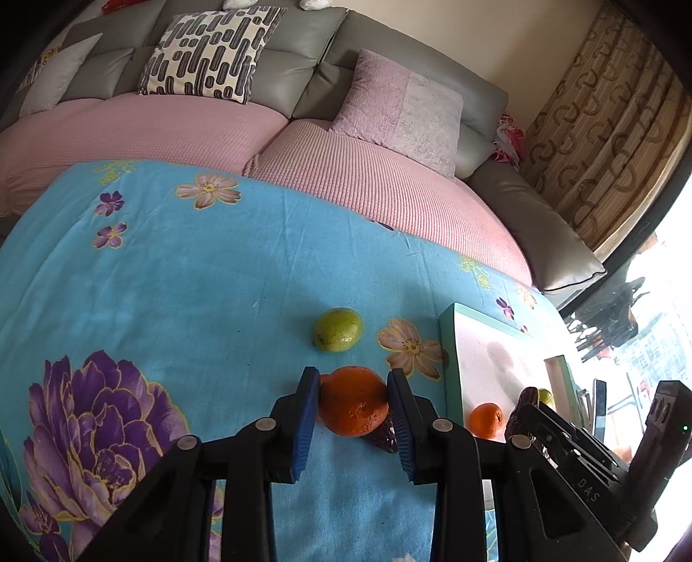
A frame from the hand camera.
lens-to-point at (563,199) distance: 776mm.
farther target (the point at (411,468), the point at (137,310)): The point at (137,310).
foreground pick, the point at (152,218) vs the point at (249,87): The point at (152,218).
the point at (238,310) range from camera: 214mm.
